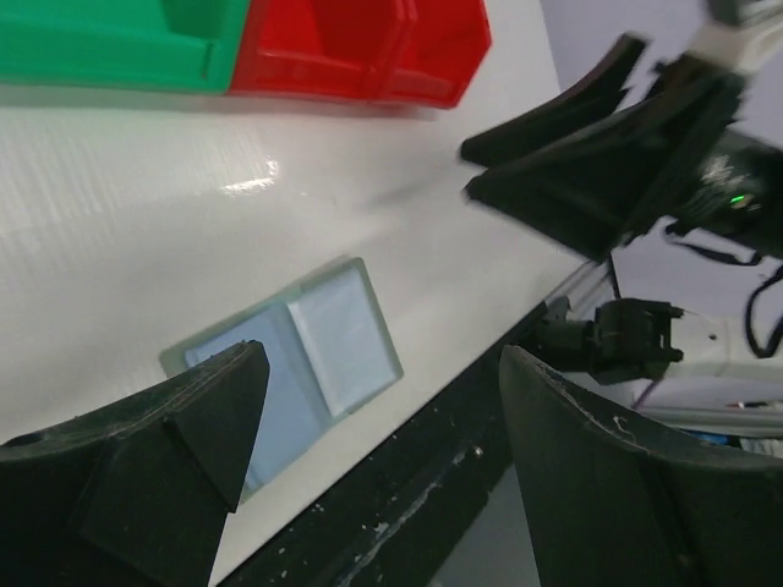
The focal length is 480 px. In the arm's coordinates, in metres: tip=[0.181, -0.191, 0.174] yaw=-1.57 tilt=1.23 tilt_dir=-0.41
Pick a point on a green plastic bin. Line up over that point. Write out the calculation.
Green plastic bin: pixel (126, 43)
Going straight down, the gripper lands at: (164, 356)
Error right in the image ≈ -0.047 m
Error up in the image ≈ 0.141 m
Image right, in the arm's axes = (cos(yaw), sin(yaw)) = (cos(-1.57), sin(-1.57)) = (0.001, -1.000)
Image up, in the arm's axes = (-sin(yaw), cos(yaw)) = (1.000, 0.001)
Move = error right * image right + error up * image up = -0.047 * (0.001, -1.000) + 0.141 * (1.000, 0.001) = (0.141, 0.047) m
Goal = tip + move = (0.181, -0.191) + (0.141, 0.047) = (0.322, -0.144) m
Length of the move = sqrt(0.141^2 + 0.047^2) = 0.149 m
Lined up before the move (within 0.02 m)? 0.149 >= 0.02, so no
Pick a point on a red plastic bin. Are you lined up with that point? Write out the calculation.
Red plastic bin: pixel (313, 58)
Going straight down, the gripper lands at: (164, 356)
Error right in the image ≈ 0.056 m
Error up in the image ≈ 0.186 m
Image right, in the arm's axes = (cos(yaw), sin(yaw)) = (cos(-1.57), sin(-1.57)) = (0.001, -1.000)
Image up, in the arm's axes = (-sin(yaw), cos(yaw)) = (1.000, 0.001)
Move = error right * image right + error up * image up = 0.056 * (0.001, -1.000) + 0.186 * (1.000, 0.001) = (0.186, -0.056) m
Goal = tip + move = (0.181, -0.191) + (0.186, -0.056) = (0.367, -0.247) m
Length of the move = sqrt(0.186^2 + (-0.056)^2) = 0.194 m
Lined up (within 0.02 m)? 0.194 >= 0.02, so no
